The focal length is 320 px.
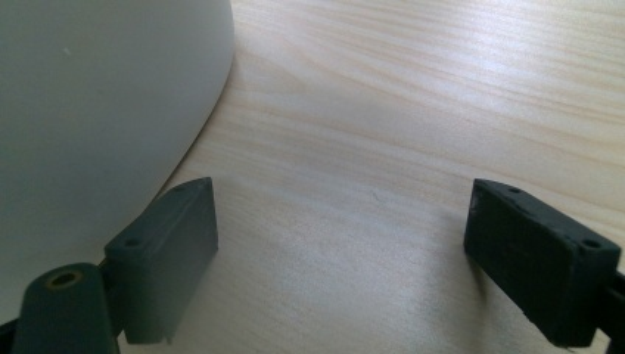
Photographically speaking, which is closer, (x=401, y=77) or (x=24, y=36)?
(x=24, y=36)

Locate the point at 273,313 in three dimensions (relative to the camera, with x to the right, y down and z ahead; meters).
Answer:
(-0.012, 0.043, 0.101)

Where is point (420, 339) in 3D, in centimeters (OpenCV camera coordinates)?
(3.3, 5.0, 9.7)

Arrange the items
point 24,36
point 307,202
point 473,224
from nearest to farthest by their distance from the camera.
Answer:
point 24,36
point 473,224
point 307,202

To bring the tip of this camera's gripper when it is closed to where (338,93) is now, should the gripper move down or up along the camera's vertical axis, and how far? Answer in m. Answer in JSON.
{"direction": "up", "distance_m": 0.041}

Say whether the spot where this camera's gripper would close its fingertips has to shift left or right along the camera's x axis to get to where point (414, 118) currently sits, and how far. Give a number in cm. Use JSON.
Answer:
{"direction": "right", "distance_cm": 3.3}

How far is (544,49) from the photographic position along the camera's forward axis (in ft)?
0.483

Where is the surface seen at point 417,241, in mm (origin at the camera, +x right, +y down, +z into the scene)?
(36, 22, 109)

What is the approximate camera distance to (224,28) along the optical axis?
0.397 feet

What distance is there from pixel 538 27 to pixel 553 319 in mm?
148

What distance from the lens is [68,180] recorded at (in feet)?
0.267

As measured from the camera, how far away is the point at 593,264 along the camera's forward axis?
0.197 ft

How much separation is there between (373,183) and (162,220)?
72 millimetres

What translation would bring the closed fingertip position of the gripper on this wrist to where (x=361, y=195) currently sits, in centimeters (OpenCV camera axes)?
(0.9, 0.0, 0.3)

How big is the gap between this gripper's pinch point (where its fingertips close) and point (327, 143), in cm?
2.2

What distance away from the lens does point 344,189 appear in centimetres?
11.6

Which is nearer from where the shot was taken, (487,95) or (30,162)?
(30,162)

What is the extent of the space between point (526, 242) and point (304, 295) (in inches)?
2.51

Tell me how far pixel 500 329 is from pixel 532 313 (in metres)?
0.031

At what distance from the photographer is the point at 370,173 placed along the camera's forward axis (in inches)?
4.65

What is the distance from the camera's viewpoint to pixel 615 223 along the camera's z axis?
10.9 centimetres

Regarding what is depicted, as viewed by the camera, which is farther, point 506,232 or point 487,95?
point 487,95

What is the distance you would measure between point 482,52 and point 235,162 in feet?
0.400

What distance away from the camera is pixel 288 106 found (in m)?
0.131

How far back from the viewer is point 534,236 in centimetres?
7.0

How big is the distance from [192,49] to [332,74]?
0.058 metres

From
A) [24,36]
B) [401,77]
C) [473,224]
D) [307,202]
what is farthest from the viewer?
[401,77]
